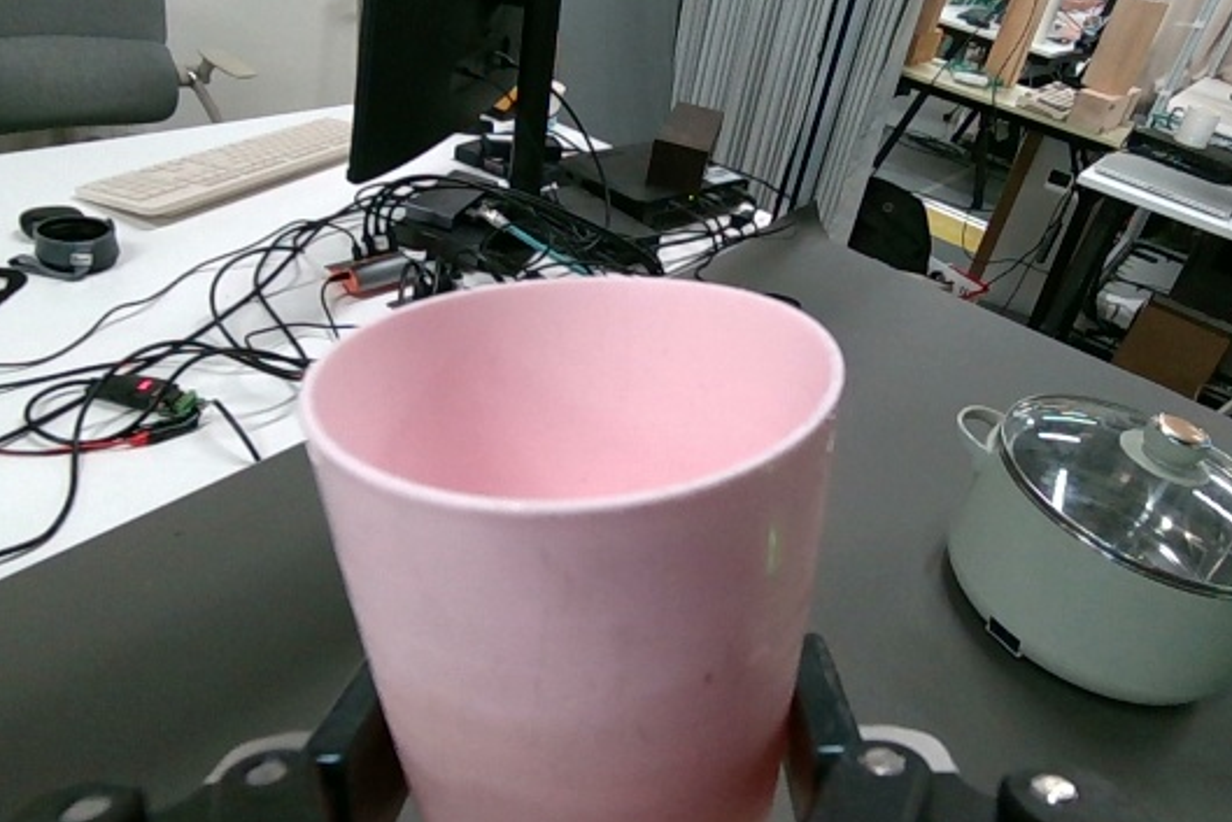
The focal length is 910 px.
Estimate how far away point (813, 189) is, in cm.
138.0
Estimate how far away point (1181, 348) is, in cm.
229.4
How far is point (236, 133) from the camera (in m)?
1.298
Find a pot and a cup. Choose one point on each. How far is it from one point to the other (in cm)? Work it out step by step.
Pot: pixel (1126, 557), depth: about 62.2 cm
Cup: pixel (571, 471), depth: about 15.4 cm
Offset in the image plane: about 35.6 cm
Depth offset = 62.2 - 15.4 = 46.8 cm
Total distance = sqrt(offset in the image plane^2 + depth offset^2) = sqrt(35.6^2 + 46.8^2) = 58.8 cm
